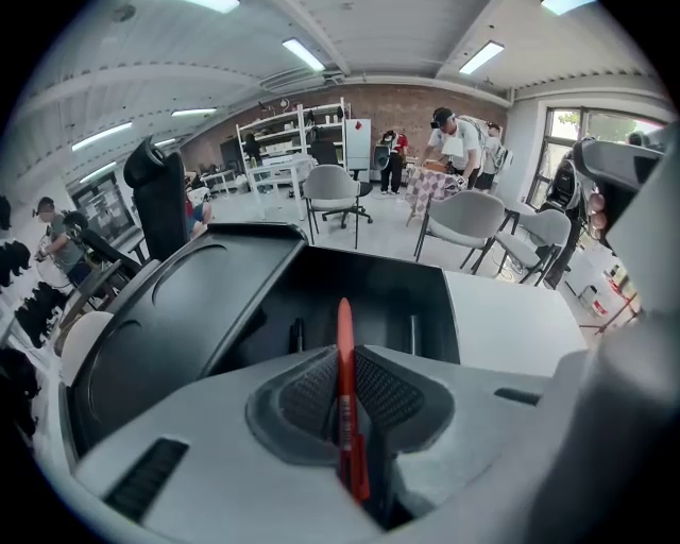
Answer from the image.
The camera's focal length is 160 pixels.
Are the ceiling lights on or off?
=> On
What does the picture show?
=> A fisheye view of a gripper holding a red pen by a black container, in a bright workshop-like room with chairs, shelves and several people.
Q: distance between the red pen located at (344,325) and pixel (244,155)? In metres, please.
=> Roughly 5.23 m.
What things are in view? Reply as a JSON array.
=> ["gripper", "pen", "black bin", "chairs", "people", "shelving", "ceiling lights", "windows", "brick wall", "checkered cloth"]
